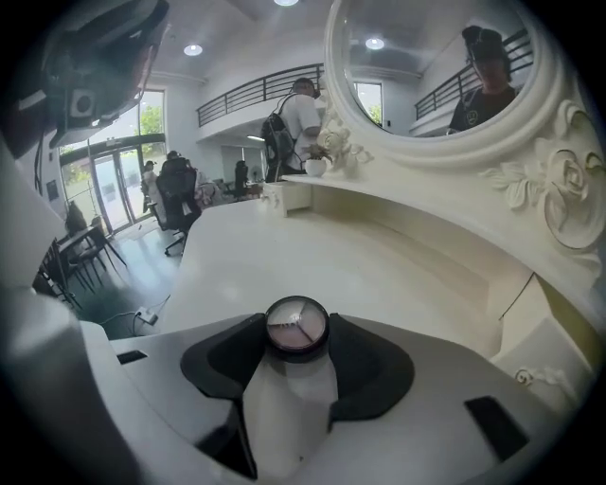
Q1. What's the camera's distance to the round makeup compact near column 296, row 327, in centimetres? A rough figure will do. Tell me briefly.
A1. I'd say 10 centimeters.

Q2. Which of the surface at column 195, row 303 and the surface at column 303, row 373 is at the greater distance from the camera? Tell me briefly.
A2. Farther: the surface at column 195, row 303

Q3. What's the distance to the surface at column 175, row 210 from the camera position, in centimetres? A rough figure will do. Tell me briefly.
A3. The surface at column 175, row 210 sits about 129 centimeters away.

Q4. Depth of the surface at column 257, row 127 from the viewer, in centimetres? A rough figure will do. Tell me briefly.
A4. It's 306 centimeters away.

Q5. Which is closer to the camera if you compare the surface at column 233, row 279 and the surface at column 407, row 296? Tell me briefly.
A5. Should be the surface at column 407, row 296.

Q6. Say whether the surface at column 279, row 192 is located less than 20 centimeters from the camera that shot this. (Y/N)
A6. N

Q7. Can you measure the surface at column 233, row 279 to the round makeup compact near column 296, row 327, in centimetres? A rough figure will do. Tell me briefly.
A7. My estimate is 9 centimeters.

